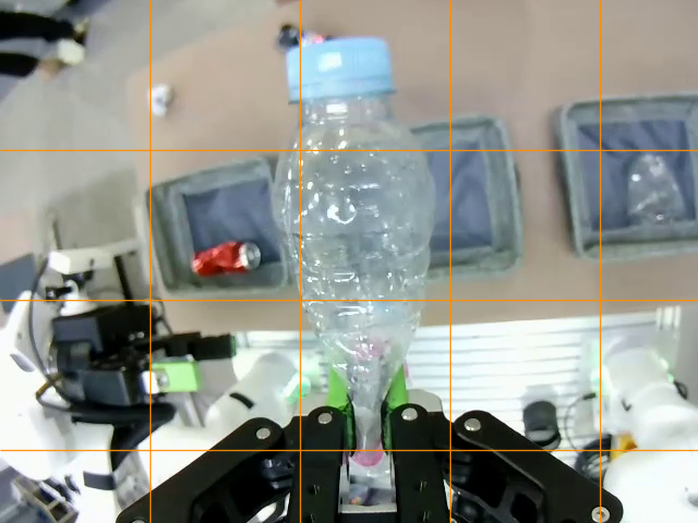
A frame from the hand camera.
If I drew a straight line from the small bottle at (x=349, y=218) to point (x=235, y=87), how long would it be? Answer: 0.684 metres
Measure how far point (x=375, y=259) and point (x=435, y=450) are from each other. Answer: 0.053 metres
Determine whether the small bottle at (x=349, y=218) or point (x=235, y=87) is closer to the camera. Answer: The small bottle at (x=349, y=218)
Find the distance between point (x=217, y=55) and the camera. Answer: 0.659 metres
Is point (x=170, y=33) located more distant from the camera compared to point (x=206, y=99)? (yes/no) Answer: Yes
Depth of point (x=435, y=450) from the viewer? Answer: 0.095 metres
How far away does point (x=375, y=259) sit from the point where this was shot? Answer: 0.104 metres
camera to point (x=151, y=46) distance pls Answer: 1.707 metres
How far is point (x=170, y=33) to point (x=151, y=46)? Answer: 0.150 metres
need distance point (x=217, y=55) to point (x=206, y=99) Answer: 0.091 metres
